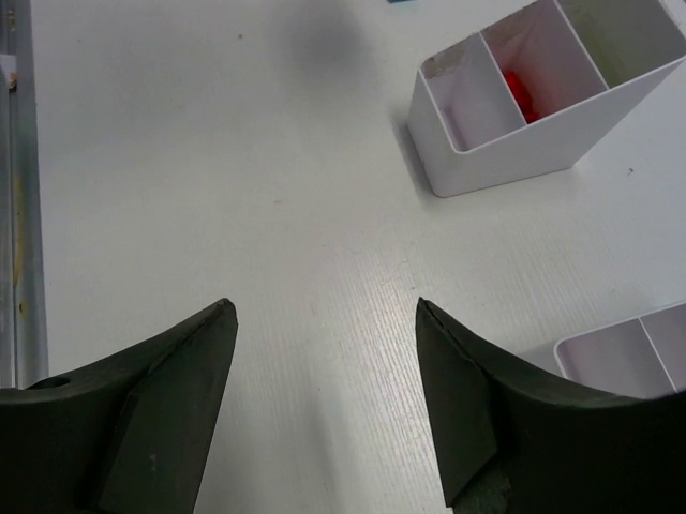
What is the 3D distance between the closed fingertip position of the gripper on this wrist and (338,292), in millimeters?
196

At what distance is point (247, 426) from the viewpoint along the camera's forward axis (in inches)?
12.18

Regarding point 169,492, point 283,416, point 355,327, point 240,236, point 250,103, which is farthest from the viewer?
point 250,103

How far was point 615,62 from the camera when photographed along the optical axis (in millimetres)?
318

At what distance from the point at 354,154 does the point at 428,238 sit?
0.344ft

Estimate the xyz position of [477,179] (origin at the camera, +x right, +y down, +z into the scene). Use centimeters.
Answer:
(11.4, -7.1, 35.5)

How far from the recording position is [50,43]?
430mm

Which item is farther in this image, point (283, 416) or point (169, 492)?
point (283, 416)

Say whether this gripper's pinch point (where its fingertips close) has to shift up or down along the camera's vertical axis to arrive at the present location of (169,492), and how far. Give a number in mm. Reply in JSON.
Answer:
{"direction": "down", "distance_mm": 36}

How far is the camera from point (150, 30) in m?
0.44

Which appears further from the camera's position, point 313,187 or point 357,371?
point 313,187

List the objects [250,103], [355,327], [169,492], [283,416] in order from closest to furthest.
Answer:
[169,492], [283,416], [355,327], [250,103]

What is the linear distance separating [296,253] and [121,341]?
155 millimetres

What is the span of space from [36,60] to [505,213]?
486 mm

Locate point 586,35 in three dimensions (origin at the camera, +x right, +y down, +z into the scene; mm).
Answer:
(199, -186, 338)

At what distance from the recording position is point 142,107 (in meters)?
0.40

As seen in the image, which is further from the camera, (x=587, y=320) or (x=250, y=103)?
(x=250, y=103)

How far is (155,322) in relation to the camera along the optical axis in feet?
1.09

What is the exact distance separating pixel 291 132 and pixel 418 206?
140 mm

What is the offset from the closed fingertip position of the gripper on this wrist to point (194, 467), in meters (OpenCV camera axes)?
(-0.034, 0.038, -0.038)

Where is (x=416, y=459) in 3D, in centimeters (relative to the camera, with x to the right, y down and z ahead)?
(5.3, 14.3, 30.4)

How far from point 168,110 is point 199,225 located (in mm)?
130

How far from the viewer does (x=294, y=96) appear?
41.1cm

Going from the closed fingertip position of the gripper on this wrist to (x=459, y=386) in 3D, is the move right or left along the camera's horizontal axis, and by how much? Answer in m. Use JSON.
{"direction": "right", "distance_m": 0.034}

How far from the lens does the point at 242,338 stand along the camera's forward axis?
1.085ft

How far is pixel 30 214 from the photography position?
368mm

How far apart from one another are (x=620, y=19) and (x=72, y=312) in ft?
1.57
